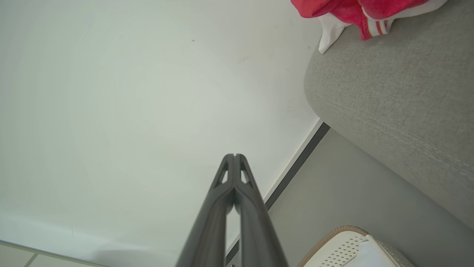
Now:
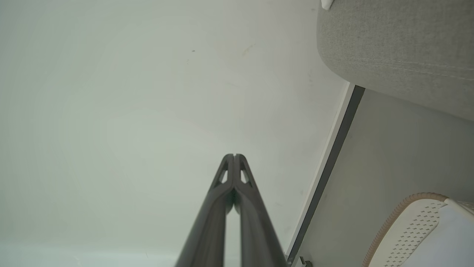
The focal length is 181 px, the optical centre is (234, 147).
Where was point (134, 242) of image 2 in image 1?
[62, 215]
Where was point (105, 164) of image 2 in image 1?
[56, 121]
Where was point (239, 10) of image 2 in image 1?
[247, 21]
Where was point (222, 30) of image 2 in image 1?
[226, 32]
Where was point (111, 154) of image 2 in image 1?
[67, 112]
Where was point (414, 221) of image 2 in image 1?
[339, 249]
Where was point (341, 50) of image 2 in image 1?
[322, 90]
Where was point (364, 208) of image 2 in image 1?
[302, 230]
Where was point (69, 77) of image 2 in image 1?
[49, 15]
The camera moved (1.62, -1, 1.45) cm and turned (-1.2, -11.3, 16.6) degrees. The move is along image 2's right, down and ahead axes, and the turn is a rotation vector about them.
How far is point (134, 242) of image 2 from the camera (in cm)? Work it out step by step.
Same point in image 1: (62, 215)
Lens distortion: too large to triangulate
Estimated depth: about 93.3 cm
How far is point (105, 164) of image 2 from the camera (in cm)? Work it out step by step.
Same point in image 1: (56, 121)
Lens distortion: too large to triangulate
Estimated depth: about 71.8 cm
